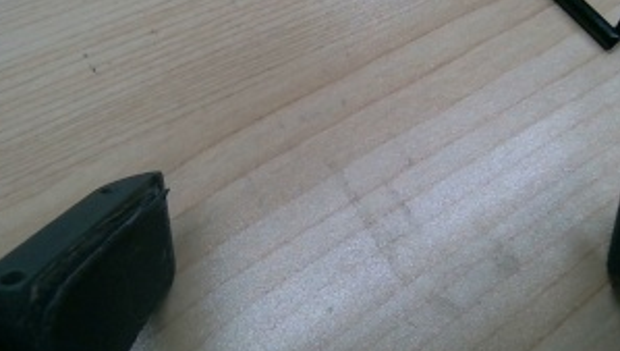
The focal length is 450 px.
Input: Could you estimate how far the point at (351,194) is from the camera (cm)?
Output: 10.3 cm
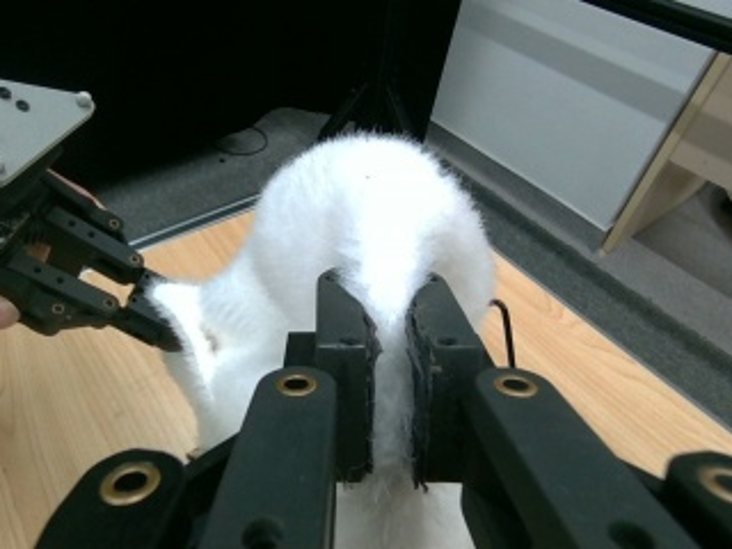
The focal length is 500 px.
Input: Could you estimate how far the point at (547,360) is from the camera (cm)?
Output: 45.5 cm
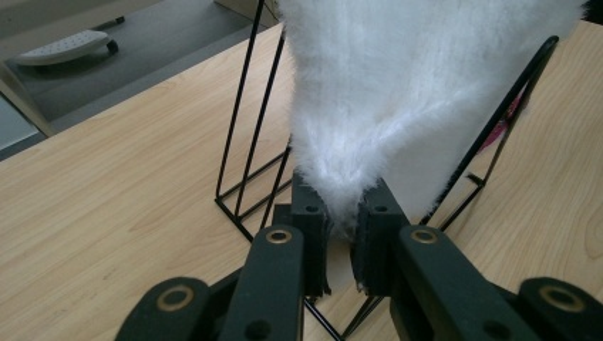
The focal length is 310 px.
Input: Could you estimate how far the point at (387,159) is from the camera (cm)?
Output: 8.9 cm
